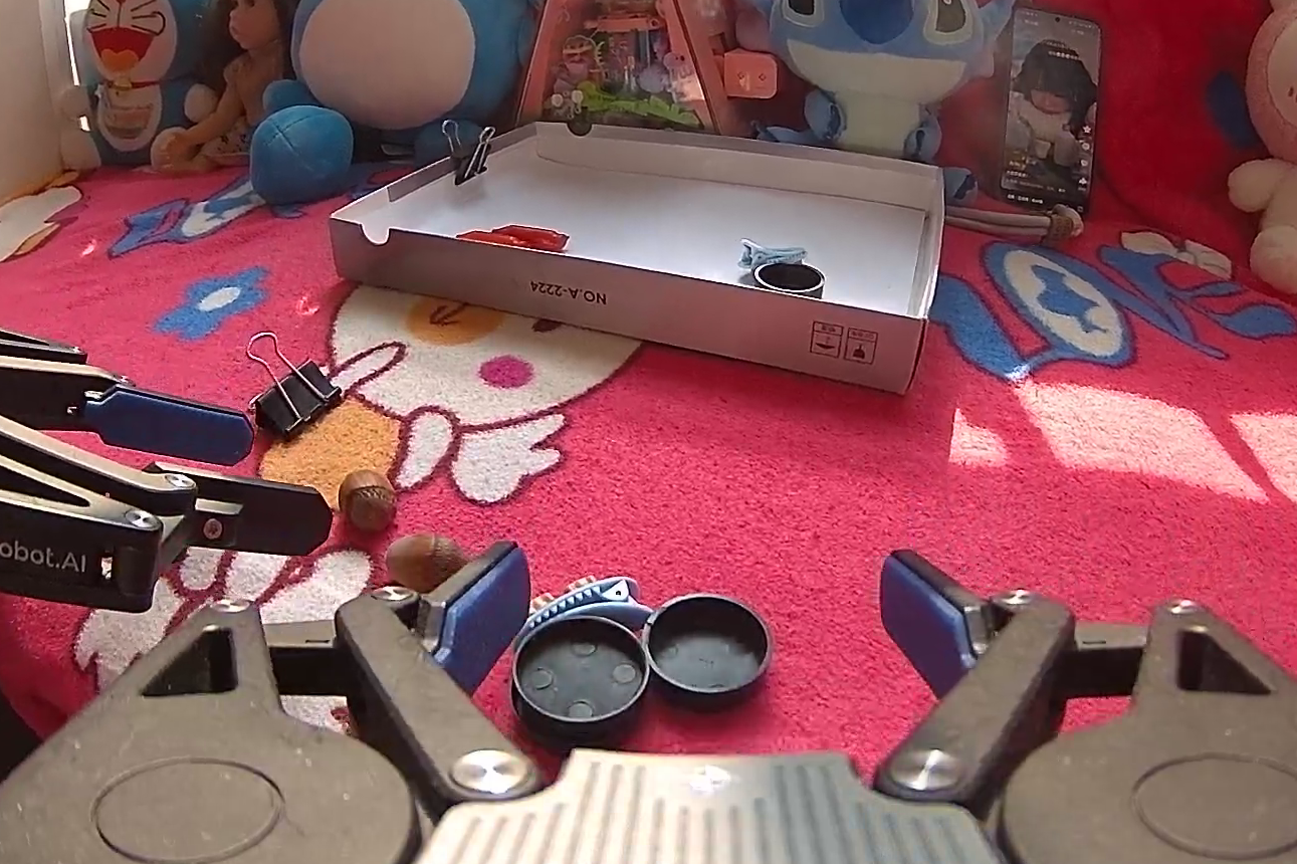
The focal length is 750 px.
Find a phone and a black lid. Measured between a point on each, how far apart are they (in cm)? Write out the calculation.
Phone: pixel (1047, 160), depth ~ 50.9 cm
Black lid: pixel (706, 645), depth ~ 19.0 cm
Offset in the image plane ~ 34.6 cm
Depth offset = 50.9 - 19.0 = 31.9 cm
Distance = sqrt(offset in the image plane**2 + depth offset**2) = sqrt(34.6**2 + 31.9**2) = 47.1 cm
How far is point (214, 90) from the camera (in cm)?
59.1
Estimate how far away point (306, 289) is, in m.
0.36
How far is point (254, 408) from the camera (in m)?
0.27
